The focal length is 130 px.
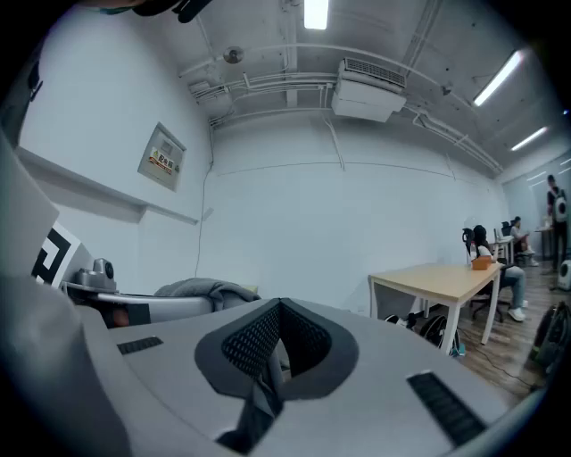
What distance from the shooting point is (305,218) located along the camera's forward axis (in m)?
1.341

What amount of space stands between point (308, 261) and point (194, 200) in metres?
1.323

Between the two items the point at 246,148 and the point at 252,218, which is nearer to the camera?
the point at 252,218

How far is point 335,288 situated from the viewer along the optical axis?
1226mm

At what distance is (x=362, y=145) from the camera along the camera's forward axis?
1432 mm

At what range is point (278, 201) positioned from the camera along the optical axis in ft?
4.538

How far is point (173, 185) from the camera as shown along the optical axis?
0.968 metres

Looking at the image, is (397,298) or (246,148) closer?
(397,298)

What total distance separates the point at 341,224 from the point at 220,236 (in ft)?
4.168

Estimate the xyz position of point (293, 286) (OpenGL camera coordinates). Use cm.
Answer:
(8.2, -54.0, -125.5)

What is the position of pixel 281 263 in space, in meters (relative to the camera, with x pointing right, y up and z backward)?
(-0.039, -0.325, -1.294)

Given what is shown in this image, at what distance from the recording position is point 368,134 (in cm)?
145.5

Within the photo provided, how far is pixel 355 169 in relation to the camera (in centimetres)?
138.9

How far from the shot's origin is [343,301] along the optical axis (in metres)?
1.201

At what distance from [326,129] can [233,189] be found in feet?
4.642

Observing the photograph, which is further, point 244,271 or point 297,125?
point 297,125

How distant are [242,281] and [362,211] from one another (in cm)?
145.7

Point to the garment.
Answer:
[202,291]
